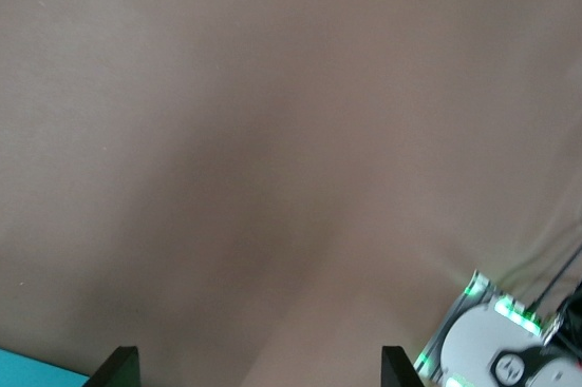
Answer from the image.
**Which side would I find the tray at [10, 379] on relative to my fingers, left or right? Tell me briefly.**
For the tray at [10, 379], it's left.

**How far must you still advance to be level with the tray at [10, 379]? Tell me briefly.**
Approx. 8.5 inches.

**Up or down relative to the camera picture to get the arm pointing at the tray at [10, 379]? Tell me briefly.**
Down, in the image.

